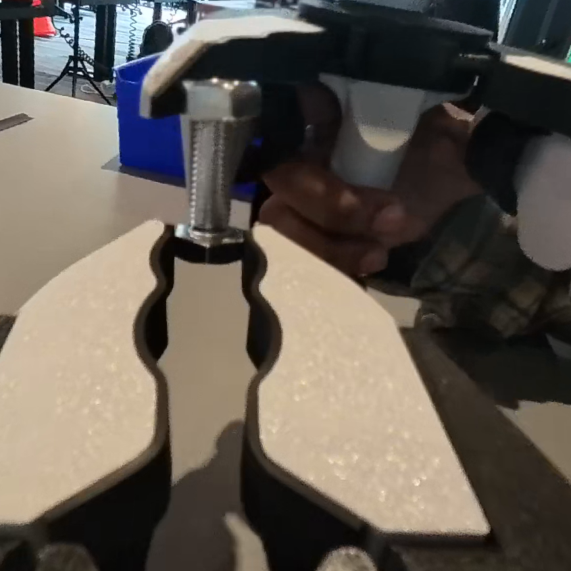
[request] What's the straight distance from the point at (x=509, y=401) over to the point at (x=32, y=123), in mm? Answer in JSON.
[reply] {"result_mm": 616}
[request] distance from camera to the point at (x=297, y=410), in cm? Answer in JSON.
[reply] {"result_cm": 7.9}
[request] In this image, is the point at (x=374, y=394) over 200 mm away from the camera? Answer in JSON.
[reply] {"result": false}
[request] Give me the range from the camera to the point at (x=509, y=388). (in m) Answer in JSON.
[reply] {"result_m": 0.372}
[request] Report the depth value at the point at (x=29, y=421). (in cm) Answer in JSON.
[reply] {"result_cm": 7.1}
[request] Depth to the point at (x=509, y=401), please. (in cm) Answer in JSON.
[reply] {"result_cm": 35.9}
